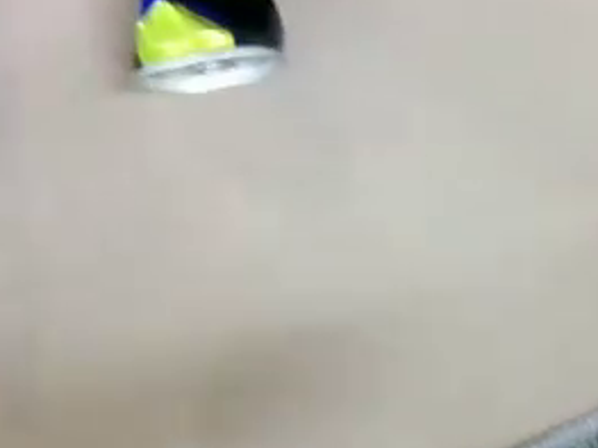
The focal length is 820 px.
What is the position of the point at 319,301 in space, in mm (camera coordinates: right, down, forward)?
(8, 29, 311)

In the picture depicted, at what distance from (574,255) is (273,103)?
0.461 feet

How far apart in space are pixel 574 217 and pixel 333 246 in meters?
0.105

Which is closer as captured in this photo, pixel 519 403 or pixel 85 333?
pixel 85 333

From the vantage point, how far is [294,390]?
1.017 ft

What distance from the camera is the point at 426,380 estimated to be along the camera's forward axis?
321 mm

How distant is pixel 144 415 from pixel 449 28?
19.0cm

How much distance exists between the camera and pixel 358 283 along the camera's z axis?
314 millimetres

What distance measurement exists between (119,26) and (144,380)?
5.13 inches

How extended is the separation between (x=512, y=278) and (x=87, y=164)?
0.173 metres

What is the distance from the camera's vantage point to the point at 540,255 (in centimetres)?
33.0

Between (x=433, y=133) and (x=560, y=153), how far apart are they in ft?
0.190

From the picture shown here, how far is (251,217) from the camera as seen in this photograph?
304 mm

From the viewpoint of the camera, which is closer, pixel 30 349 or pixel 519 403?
pixel 30 349

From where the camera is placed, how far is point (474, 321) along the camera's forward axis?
32.5 cm

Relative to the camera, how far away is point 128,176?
294mm

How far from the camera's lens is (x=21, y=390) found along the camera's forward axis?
0.943 ft

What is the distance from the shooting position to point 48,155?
288mm

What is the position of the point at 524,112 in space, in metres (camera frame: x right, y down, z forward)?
(0.091, -0.047, 0.327)

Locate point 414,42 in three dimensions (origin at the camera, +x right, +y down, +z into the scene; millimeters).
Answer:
(45, -72, 316)

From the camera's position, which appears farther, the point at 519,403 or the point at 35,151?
the point at 519,403
